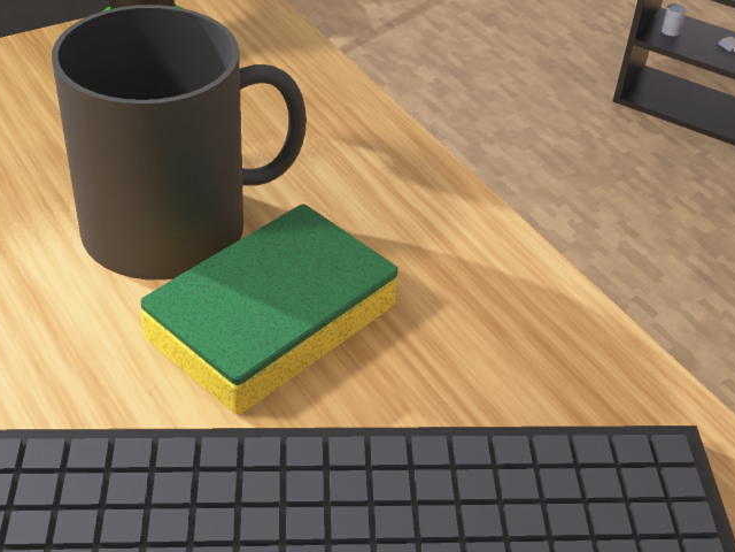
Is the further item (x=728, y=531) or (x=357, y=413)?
(x=357, y=413)

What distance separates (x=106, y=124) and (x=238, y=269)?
9.7 cm

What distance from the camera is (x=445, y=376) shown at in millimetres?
553

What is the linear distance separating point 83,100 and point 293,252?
0.129 m

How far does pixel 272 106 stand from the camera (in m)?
0.717

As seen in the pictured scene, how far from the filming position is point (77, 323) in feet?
1.856

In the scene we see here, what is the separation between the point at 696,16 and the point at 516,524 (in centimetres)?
244.5

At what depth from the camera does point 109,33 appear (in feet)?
1.903

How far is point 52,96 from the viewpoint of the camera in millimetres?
711

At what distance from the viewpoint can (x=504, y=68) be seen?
2.448 m

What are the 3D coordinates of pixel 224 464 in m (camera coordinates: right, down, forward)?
(-0.063, 0.083, 0.486)

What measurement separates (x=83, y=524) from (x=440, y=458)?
0.157 metres

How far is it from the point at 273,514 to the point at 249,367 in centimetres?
7.6

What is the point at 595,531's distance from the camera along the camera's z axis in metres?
0.470

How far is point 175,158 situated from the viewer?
1.774 ft

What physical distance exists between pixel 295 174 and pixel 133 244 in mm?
128

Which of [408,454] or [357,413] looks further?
[357,413]

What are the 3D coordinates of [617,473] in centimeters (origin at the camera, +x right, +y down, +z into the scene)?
(11.4, 9.0, 49.7)

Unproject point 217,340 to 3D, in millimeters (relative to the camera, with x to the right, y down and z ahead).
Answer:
(-71, 31, 524)

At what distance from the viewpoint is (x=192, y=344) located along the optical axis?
1.715 ft
